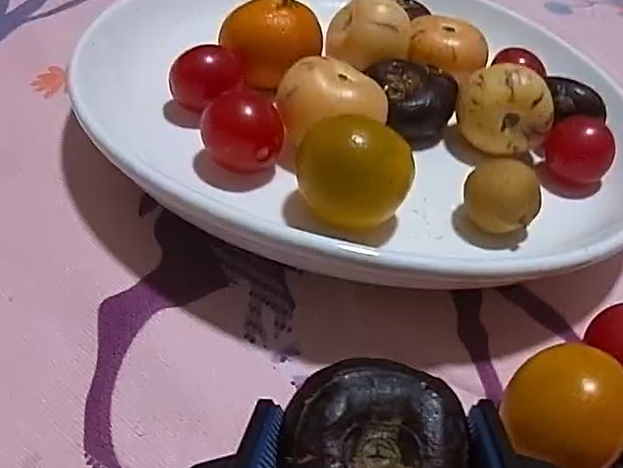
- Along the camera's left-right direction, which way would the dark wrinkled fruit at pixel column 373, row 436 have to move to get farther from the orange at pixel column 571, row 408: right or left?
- left
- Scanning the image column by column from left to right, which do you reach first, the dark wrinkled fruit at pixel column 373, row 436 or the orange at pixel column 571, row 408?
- the dark wrinkled fruit
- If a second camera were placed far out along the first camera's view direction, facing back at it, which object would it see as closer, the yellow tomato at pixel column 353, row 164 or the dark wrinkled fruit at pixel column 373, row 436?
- the yellow tomato
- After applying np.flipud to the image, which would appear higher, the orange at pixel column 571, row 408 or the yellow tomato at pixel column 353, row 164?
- the orange
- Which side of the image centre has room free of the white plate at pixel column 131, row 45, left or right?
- right
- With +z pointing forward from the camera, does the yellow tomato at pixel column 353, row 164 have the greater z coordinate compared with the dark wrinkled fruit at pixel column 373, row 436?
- yes
